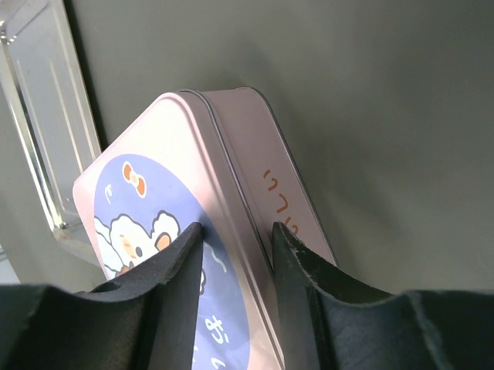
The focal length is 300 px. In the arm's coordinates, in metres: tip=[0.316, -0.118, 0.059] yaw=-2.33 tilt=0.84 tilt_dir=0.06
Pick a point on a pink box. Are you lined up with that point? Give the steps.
Pink box: at (204, 158)
Where the gripper would land if it went straight down: (239, 228)
Gap right in the image ≈ -0.010 m
Gap up in the image ≈ 0.036 m
Image right, in the arm's axes = (cos(yaw), sin(yaw)) = (cos(-2.33), sin(-2.33)) = (-0.688, -0.725)
Image up, in the arm's axes = (-sin(yaw), cos(yaw)) = (0.725, -0.688)
Move = gap right × image right + gap up × image up = -0.010 × (-0.688, -0.725) + 0.036 × (0.725, -0.688) = (0.033, -0.018) m
New position = tip + move = (0.316, -0.118) + (0.033, -0.018) = (0.349, -0.136) m
Length of the move = √(0.033² + (-0.018)²) = 0.038 m
Lined up (within 0.02 m)? 0.038 ≥ 0.02, so no
